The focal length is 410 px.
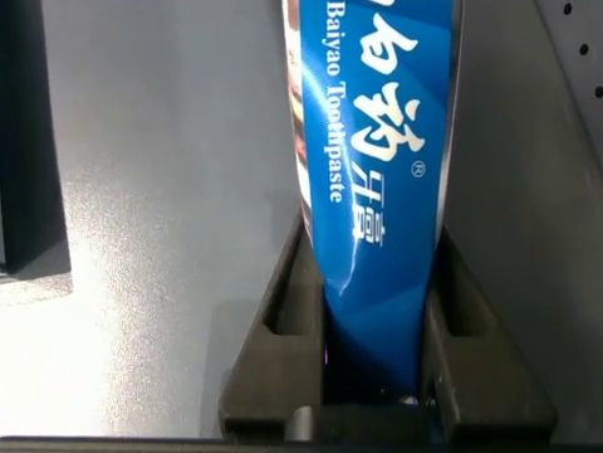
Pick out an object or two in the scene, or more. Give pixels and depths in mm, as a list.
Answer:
- shelf (167, 189): 145 mm

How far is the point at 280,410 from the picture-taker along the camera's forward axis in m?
0.070

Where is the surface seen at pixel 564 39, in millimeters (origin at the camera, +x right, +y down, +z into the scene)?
(131, -93, 200)

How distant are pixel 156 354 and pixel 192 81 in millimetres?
96

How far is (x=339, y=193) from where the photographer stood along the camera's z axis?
7.9cm

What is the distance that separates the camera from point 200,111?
0.154 metres

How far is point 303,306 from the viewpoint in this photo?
0.297 ft

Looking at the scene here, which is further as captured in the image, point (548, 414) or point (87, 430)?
point (87, 430)

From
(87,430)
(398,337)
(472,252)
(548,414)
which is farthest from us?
(472,252)

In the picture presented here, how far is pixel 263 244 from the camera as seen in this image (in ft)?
0.482

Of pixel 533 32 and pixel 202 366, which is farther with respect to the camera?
pixel 533 32

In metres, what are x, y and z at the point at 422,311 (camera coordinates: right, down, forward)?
(0.026, 0.018, 0.087)

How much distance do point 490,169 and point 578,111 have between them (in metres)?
0.070

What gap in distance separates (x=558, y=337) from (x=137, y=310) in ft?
0.529

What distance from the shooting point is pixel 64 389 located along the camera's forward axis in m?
0.128

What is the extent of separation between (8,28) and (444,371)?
0.176 metres

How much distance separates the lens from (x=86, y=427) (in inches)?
4.97

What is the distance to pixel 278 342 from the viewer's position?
3.20 inches
